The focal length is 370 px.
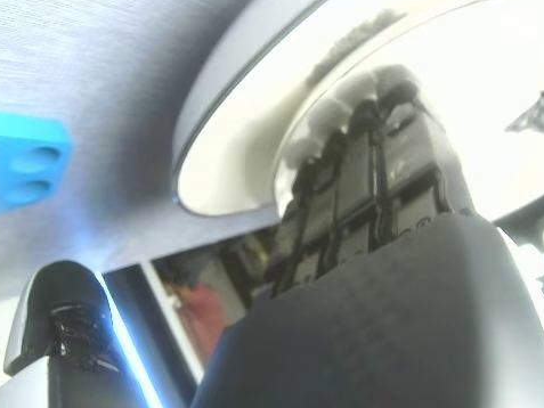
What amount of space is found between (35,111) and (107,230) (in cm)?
12.3

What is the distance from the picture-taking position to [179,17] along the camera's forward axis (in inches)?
4.14

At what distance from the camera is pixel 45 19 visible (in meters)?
0.09

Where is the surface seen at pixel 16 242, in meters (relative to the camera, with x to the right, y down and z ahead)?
(-0.118, 0.018, 0.172)

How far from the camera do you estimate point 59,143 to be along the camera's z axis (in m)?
0.11

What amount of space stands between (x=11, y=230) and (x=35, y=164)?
6.1 centimetres

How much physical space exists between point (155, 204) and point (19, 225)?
0.242 ft

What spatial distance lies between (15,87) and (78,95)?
1.7cm

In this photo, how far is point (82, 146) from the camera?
0.440 feet

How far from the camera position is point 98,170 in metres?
0.15

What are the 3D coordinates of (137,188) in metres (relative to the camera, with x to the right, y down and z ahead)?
(-0.068, -0.008, 0.189)

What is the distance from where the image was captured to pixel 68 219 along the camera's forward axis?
0.18m

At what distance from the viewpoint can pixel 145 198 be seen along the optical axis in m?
0.21

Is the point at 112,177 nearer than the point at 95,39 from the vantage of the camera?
No

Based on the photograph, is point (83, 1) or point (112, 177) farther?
point (112, 177)

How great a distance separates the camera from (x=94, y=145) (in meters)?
0.14

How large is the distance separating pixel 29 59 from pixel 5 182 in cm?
4.4

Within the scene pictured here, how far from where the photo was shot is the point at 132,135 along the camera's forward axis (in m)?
0.14

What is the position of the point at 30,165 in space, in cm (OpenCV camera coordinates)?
(-7.6, -1.2, 11.8)

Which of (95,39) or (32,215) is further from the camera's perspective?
(32,215)
